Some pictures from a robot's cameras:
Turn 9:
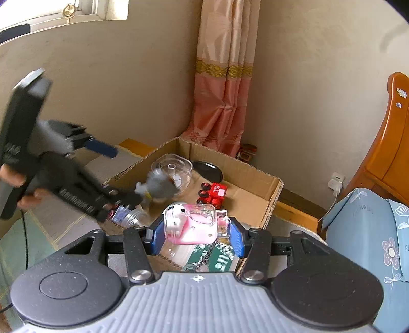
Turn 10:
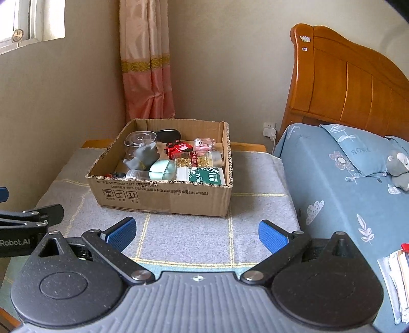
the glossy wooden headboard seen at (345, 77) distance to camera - 75 cm
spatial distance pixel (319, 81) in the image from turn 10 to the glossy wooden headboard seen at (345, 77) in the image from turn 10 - 21 cm
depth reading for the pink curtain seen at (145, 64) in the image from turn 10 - 69 cm
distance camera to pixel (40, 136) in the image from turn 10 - 38 cm
